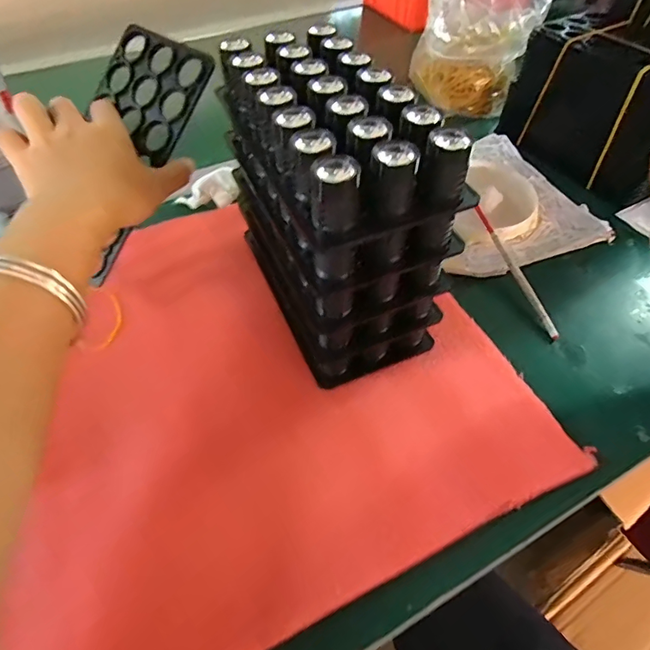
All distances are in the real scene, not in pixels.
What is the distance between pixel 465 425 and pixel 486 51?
453 mm

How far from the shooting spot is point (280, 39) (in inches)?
11.67

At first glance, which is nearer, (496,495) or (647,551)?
(496,495)

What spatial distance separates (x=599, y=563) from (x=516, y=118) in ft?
2.068

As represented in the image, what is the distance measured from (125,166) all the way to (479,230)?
12.29 inches

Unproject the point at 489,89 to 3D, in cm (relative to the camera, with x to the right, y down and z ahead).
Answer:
(20.8, -29.8, 54.9)

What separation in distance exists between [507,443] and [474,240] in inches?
8.14

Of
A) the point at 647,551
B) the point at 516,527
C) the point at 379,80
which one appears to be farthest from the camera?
the point at 647,551

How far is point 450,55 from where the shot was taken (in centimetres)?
52.4

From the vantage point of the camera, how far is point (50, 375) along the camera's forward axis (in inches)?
8.86

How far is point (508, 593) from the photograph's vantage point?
48.2 centimetres

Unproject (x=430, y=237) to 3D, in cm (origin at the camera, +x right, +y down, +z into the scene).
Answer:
(6.2, -5.1, 25.4)

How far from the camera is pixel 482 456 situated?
290 mm

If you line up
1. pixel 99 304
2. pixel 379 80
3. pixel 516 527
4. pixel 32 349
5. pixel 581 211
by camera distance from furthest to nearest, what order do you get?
pixel 581 211 → pixel 99 304 → pixel 516 527 → pixel 379 80 → pixel 32 349

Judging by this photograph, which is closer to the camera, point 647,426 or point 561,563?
point 647,426

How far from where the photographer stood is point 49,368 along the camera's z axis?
22.5cm

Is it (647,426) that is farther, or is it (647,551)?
(647,551)

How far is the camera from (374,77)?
10.21 inches

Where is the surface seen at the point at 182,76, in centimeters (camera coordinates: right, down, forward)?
(-10.8, -18.9, 33.0)

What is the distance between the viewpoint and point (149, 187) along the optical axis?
11.57 inches

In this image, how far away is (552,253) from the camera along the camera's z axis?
0.420 m

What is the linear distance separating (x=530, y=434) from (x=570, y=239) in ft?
0.753

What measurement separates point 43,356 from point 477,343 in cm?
29.3
